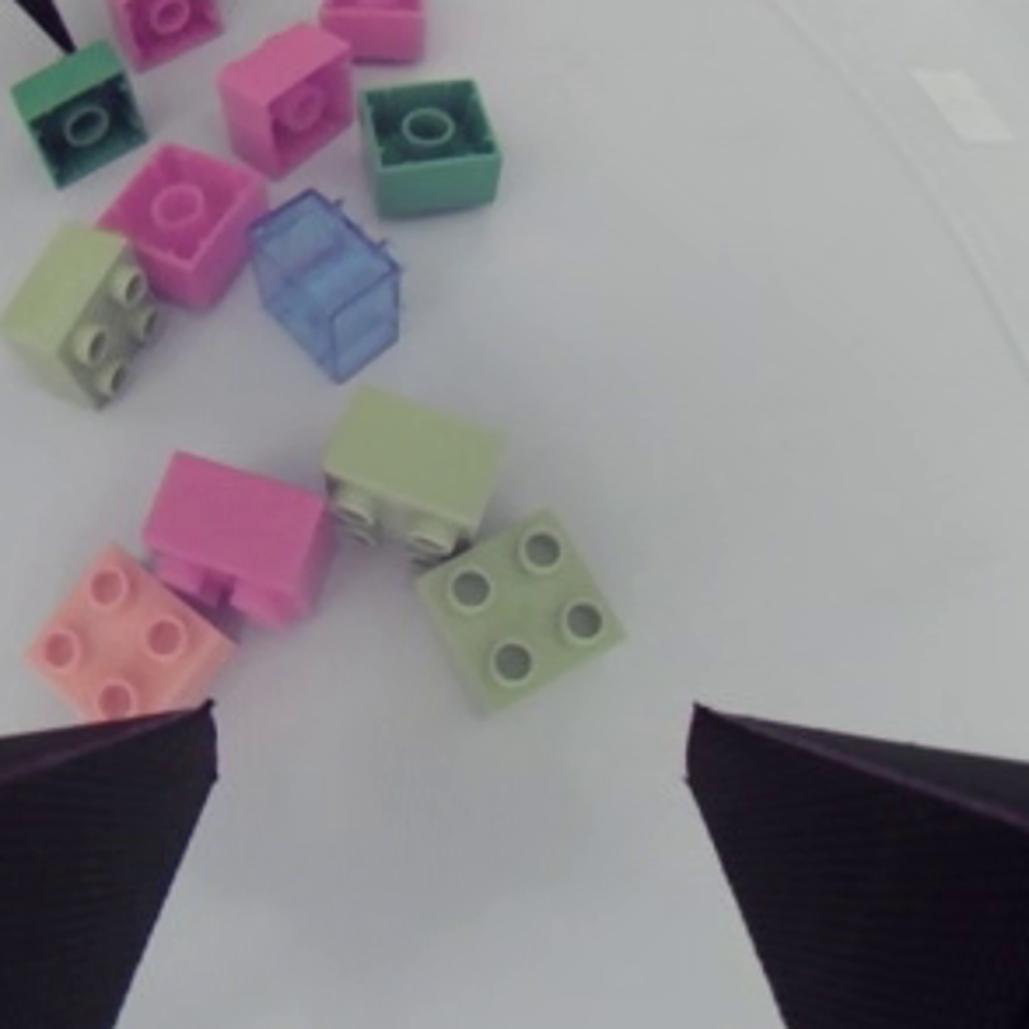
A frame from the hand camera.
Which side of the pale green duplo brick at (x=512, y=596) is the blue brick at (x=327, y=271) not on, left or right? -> right
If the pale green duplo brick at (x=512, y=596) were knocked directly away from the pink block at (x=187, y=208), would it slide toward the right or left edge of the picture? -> right
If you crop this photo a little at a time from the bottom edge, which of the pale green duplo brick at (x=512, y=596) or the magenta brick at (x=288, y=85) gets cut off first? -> the pale green duplo brick
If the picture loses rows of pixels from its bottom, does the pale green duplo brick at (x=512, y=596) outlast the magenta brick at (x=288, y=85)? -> no
